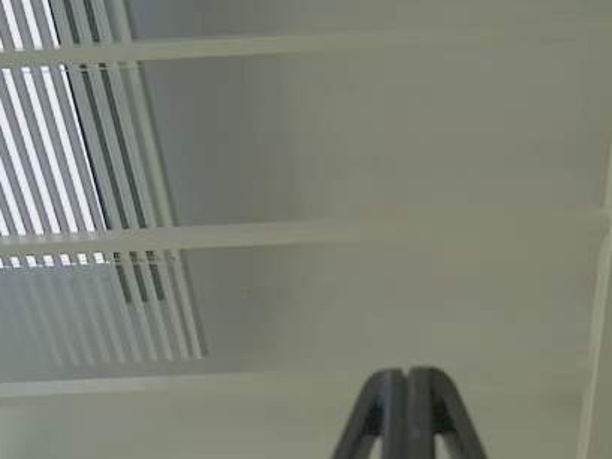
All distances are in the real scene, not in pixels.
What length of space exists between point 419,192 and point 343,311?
0.694 feet

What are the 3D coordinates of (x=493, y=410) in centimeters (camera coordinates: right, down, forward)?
(26.9, 26.0, 100.6)

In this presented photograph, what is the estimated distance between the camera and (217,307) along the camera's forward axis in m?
1.11

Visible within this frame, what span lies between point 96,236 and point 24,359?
427 millimetres

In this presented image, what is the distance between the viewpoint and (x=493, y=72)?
96.9 cm

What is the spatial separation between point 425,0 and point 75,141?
18.03 inches

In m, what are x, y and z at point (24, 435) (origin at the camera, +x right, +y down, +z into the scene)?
(-0.411, 0.305, 1.081)

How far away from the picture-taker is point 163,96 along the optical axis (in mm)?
1024

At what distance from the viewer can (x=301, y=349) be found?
3.650 ft

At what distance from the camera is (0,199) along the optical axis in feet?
3.05

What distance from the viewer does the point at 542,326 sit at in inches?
41.90

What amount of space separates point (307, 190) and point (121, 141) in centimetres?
27.7

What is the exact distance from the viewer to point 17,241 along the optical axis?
835 millimetres

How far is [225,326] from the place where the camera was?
3.665 feet

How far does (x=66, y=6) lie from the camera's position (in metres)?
0.82

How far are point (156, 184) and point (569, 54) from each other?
54.7 centimetres

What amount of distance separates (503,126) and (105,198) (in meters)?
0.52

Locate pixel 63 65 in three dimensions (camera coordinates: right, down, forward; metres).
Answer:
(-0.235, -0.158, 0.771)
